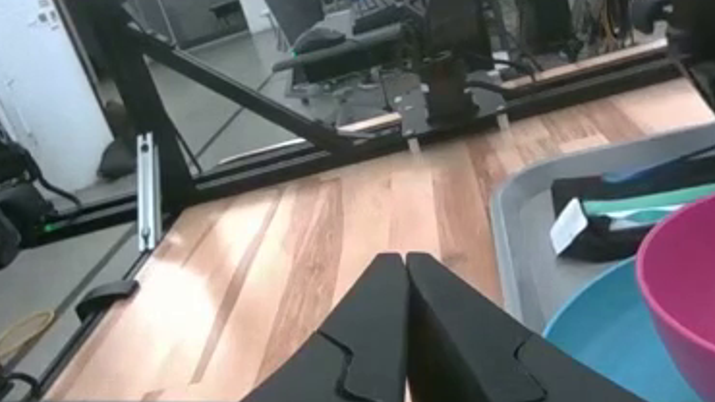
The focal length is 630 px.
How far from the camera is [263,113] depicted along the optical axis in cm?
76.9

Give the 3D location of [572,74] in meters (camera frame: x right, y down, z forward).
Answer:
(0.270, -0.160, 0.786)

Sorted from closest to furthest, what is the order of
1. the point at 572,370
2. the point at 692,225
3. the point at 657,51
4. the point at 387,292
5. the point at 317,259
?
the point at 572,370 → the point at 387,292 → the point at 692,225 → the point at 317,259 → the point at 657,51

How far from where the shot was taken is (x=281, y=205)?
0.725 meters

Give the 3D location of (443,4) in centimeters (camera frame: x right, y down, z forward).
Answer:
(9.3, -21.3, 67.1)

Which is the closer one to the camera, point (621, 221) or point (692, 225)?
point (692, 225)

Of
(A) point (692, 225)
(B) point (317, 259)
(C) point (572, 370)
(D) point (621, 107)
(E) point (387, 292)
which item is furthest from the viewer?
(D) point (621, 107)

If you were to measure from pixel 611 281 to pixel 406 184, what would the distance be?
0.336 m

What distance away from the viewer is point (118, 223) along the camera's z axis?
0.844 metres

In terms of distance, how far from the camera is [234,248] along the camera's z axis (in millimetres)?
650

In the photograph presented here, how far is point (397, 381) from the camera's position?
6.4 cm

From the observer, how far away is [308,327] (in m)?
0.468

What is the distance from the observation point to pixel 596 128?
65.8cm

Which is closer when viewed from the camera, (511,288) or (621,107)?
(511,288)

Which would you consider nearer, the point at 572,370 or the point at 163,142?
the point at 572,370

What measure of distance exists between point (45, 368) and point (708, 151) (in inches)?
22.88

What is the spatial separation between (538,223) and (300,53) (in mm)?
917

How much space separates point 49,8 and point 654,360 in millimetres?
4253

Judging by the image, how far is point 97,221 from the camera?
85.1 centimetres

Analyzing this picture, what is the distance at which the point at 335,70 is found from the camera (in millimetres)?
1311

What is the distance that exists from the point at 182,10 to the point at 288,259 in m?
4.667

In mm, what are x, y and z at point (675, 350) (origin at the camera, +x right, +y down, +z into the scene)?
(109, 51, 220)

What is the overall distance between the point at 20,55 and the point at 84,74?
391 mm
